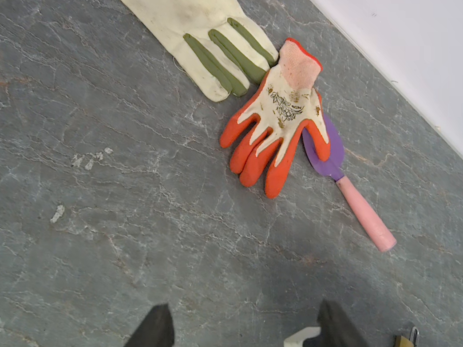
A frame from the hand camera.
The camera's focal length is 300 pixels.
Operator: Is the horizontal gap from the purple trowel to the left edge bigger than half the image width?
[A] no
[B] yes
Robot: B
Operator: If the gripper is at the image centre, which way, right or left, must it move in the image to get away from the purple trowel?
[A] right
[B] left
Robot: B
